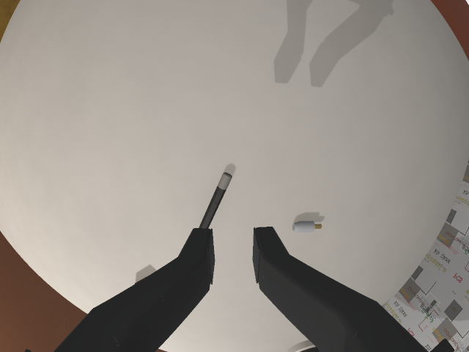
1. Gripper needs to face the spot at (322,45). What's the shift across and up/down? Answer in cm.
right 9.1 cm; up 15.1 cm
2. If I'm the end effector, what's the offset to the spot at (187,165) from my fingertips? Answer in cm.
left 4.2 cm; up 2.4 cm; forward 9.4 cm
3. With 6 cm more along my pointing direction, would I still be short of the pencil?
yes
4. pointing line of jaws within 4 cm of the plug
no
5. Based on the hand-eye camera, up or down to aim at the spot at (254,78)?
up
